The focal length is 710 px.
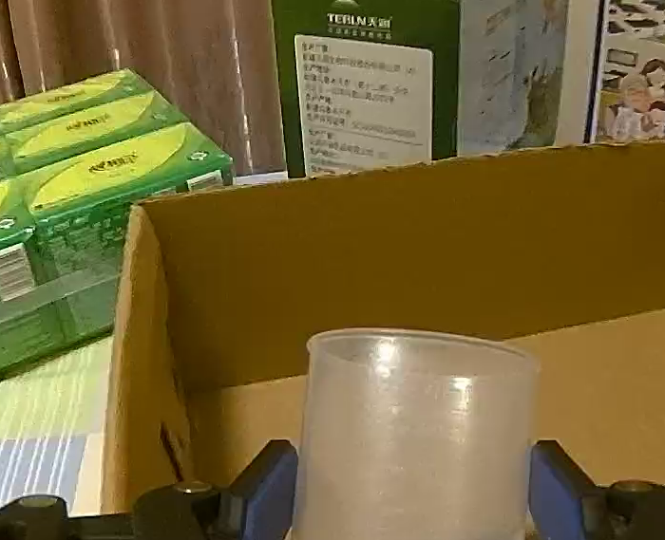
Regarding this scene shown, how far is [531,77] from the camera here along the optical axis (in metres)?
0.517

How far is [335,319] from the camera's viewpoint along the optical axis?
39.2 centimetres

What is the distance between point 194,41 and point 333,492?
1.340m

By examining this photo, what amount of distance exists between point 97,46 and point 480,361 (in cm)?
134.2

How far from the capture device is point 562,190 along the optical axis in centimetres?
36.9

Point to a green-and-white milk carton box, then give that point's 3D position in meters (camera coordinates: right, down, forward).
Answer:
(416, 50), at (0.046, -0.125, 0.389)

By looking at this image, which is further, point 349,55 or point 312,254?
point 349,55

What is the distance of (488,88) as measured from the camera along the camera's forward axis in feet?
1.421

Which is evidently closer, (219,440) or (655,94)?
(219,440)

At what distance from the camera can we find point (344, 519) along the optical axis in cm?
12.8

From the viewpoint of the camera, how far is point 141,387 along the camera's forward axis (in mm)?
256

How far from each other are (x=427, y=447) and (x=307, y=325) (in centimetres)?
26.5

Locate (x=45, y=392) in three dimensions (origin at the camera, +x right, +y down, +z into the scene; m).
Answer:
(-0.181, 0.075, 0.415)

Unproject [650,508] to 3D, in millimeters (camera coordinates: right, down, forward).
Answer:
(43, 33, 87)

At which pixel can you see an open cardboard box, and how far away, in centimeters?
[434,240], 37.2 centimeters

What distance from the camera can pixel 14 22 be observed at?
120.5cm

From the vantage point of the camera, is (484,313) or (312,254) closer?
(312,254)

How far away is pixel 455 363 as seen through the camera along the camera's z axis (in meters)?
0.131

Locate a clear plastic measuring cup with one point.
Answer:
[413, 487]

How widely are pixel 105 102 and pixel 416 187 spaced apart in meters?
0.311
